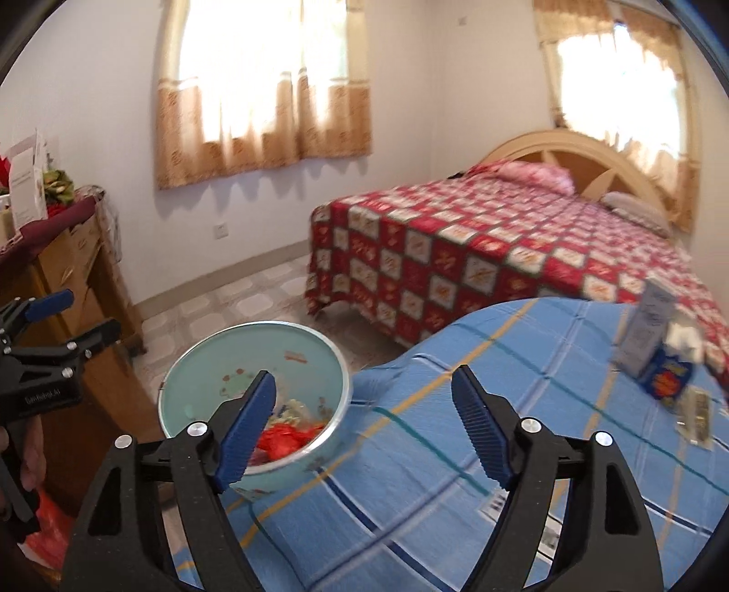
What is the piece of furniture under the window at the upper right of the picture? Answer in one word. Bed
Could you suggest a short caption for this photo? A bright bedroom seen past gripper fingers
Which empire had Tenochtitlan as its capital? The Aztec Empire
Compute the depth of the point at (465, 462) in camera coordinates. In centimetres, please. approx. 18.3 centimeters
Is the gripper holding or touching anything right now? No, the gripper's fingers are open with nothing held between them.
